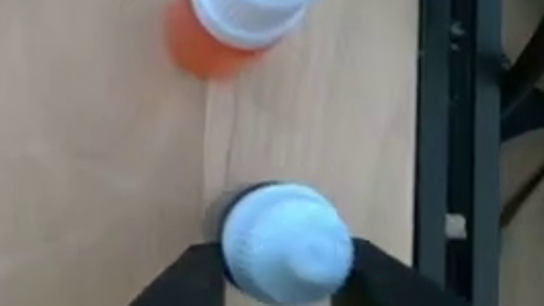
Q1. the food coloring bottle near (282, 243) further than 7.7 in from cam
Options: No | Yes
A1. No

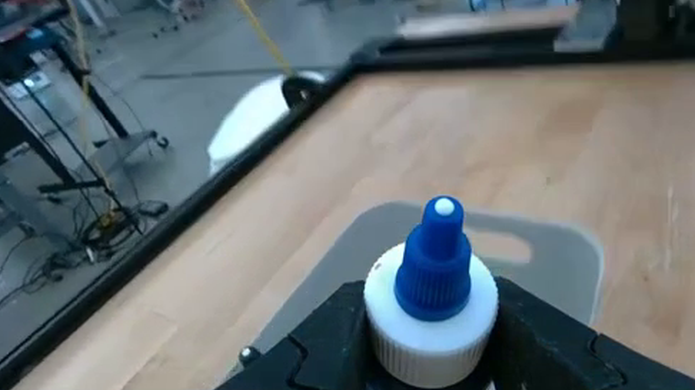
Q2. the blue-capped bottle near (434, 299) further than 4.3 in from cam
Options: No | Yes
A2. No

